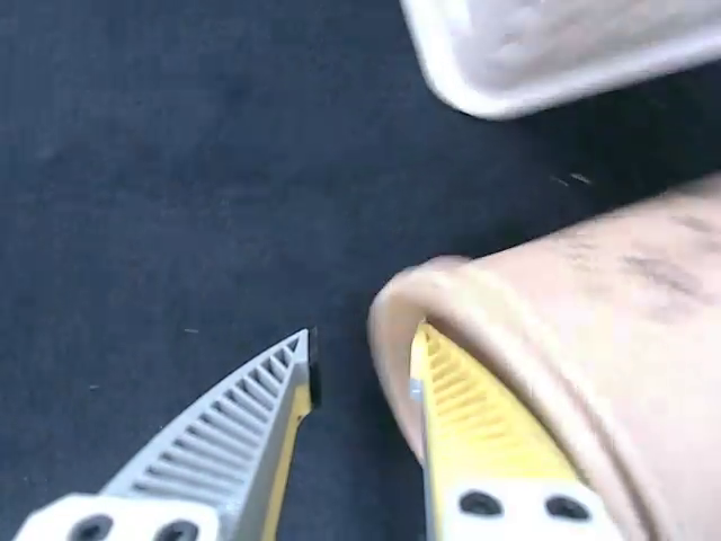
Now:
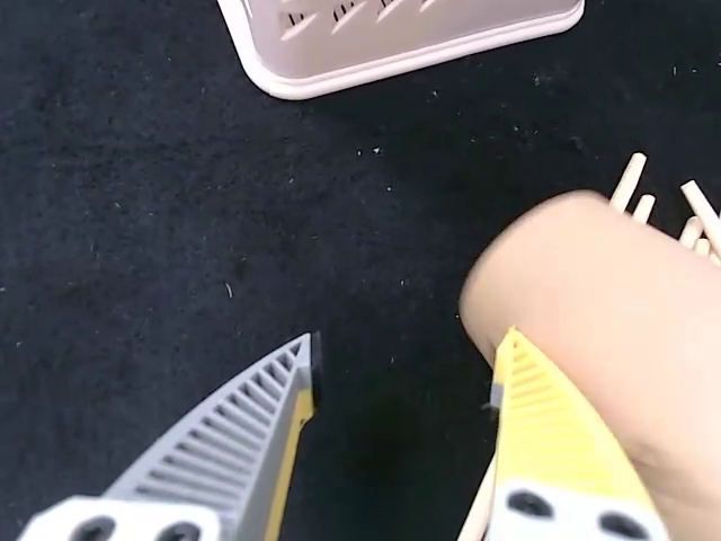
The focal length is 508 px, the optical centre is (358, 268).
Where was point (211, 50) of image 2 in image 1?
[373, 19]
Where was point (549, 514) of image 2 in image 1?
on the gripper
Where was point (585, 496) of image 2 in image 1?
on the gripper
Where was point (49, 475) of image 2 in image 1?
hidden
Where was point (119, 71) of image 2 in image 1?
[278, 51]
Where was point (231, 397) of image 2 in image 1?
on the gripper
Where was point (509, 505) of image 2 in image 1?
on the gripper
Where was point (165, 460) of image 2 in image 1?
on the gripper
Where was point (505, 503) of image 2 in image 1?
on the gripper
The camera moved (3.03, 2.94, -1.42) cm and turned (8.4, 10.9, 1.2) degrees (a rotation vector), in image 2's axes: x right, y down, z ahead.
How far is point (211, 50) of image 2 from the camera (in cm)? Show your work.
Same point in image 1: (373, 19)
Lens distortion: small
Without the rotation = (373, 19) rotated by (-8.4, -10.9, -1.2) degrees = (273, 104)
Parallax in x = 273 - 211 = 62 px
Pixels from centre = 273 - 358 = -85 px
Depth = (focal length · move right - pixels from centre · move ahead) / parallax = (508 · 3.03 - (-85) · (-1.42)) / 62 = (1539.24 - 120.7) / 62 = 1418.54 / 62 = 22.9 cm
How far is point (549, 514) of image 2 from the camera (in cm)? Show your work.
Same point in image 1: it moves with the camera, so can't triangulate
Depth by eye ≈ 7.6 cm
